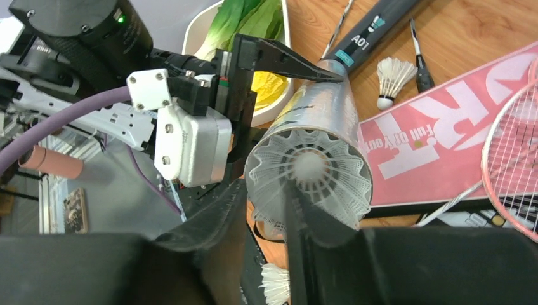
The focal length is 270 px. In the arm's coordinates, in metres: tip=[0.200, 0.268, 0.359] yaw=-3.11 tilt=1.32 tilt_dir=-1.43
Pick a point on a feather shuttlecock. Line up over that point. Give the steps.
Feather shuttlecock: at (396, 71)
Where the gripper would land: (255, 183)
Error right in the picture: about 0.120 m
Error up in the picture: about 0.263 m
Picture right, in the arm's axes = (cos(yaw), sin(yaw)) = (cos(-3.11), sin(-3.11)) = (-1.000, -0.032)
Picture up, in the arm's axes = (-sin(yaw), cos(yaw)) = (0.032, -1.000)
Move = error right * picture right + error up * picture up = 0.120 * (-1.000, -0.032) + 0.263 * (0.032, -1.000) = (-0.112, -0.267) m
Target = tip + move = (0.200, 0.268) + (-0.112, -0.267) = (0.088, 0.001) m
Distance to move = sqrt((-0.112)^2 + (-0.267)^2) = 0.290 m
Lined up to begin with (within 0.02 m)? 0.290 >= 0.02, so no
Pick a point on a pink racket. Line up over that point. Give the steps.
Pink racket: at (509, 164)
Where the gripper would land: (255, 183)
Error right in the picture: about 0.225 m
Error up in the picture: about 0.085 m
Picture right, in the arm's axes = (cos(yaw), sin(yaw)) = (cos(-3.11), sin(-3.11)) = (-1.000, -0.032)
Picture up, in the arm's axes = (-sin(yaw), cos(yaw)) = (0.032, -1.000)
Move = error right * picture right + error up * picture up = 0.225 * (-1.000, -0.032) + 0.085 * (0.032, -1.000) = (-0.222, -0.092) m
Target = tip + move = (0.200, 0.268) + (-0.222, -0.092) = (-0.022, 0.176) m
Distance to move = sqrt((-0.222)^2 + (-0.092)^2) = 0.240 m
Lined up to begin with (within 0.02 m)? 0.240 >= 0.02, so no
